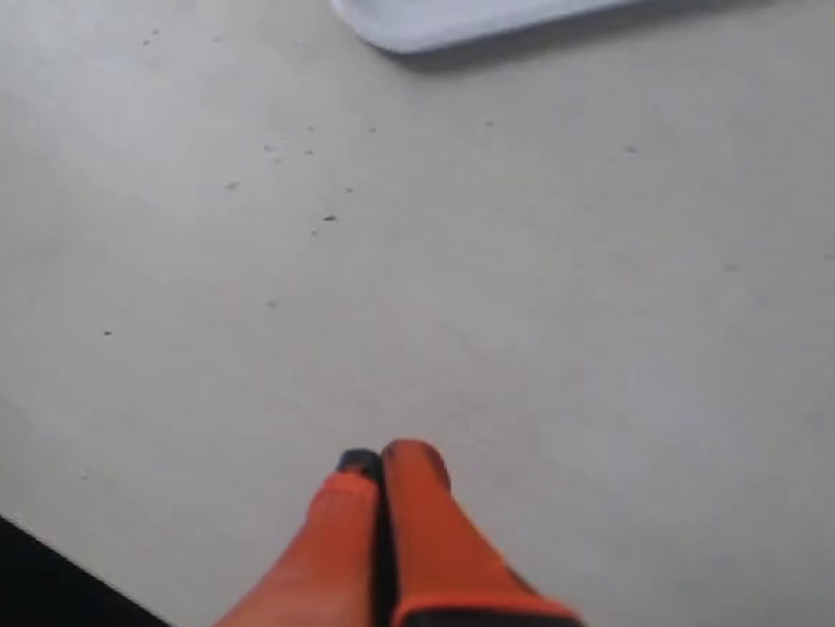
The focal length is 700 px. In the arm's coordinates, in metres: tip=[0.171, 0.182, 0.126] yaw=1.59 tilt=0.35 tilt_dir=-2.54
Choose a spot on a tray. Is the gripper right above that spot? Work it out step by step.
Tray: pixel (393, 24)
Spot straight below the gripper: (449, 380)
Offset right in the image ~ -0.025 m
Offset up in the image ~ 0.128 m
Image right, in the arm's axes = (cos(yaw), sin(yaw)) = (cos(1.59), sin(1.59)) = (-0.019, 1.000)
Image up, in the arm's axes = (-sin(yaw), cos(yaw)) = (-1.000, -0.019)
Move = offset right * image right + offset up * image up = -0.025 * (-0.019, 1.000) + 0.128 * (-1.000, -0.019) = (-0.128, -0.027) m
Target = tip + move = (0.171, 0.182) + (-0.128, -0.027) = (0.043, 0.155) m
Length of the move = sqrt((-0.128)**2 + (-0.027)**2) = 0.131 m
Lined up (within 0.02 m)? 0.131 >= 0.02, so no
